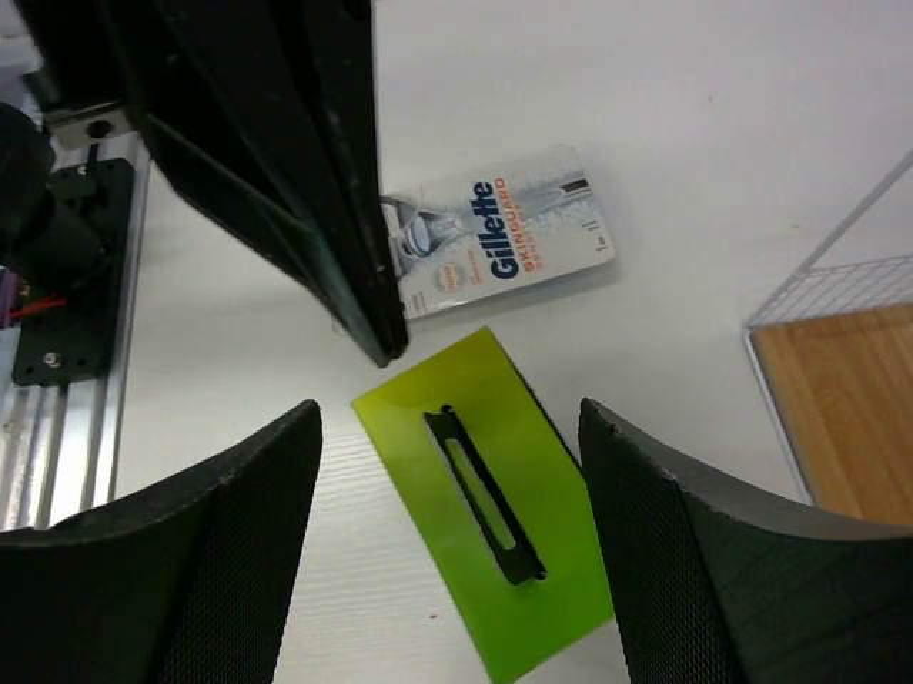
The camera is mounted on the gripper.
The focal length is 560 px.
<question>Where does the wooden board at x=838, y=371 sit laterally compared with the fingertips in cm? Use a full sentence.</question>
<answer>The off-center distance of the wooden board at x=838, y=371 from the gripper centerline is 23.8 centimetres to the right.</answer>
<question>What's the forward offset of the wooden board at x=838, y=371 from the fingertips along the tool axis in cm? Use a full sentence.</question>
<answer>In the pointing direction, the distance still to close between the jaws and the wooden board at x=838, y=371 is 12.4 centimetres.</answer>
